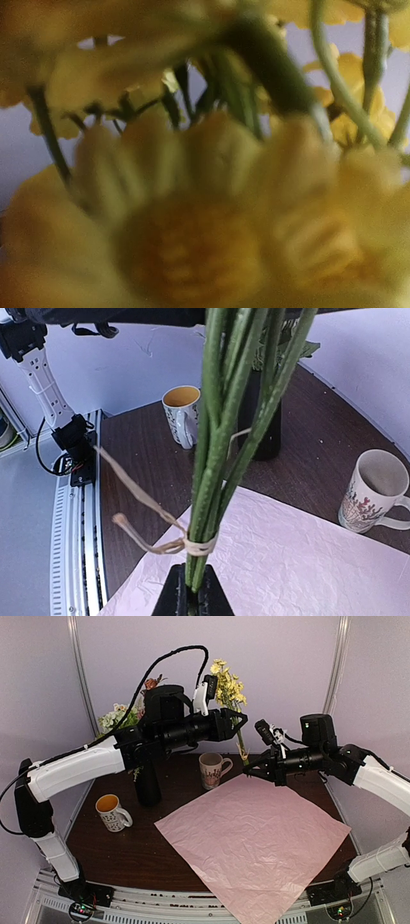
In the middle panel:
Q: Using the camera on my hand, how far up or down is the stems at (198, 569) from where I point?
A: up by 1.5 cm
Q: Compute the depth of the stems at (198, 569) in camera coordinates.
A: 7.8 cm
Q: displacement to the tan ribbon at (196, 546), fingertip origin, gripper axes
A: right by 0.1 cm, up by 2.7 cm, back by 0.8 cm
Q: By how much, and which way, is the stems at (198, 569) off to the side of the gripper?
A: right by 0.2 cm
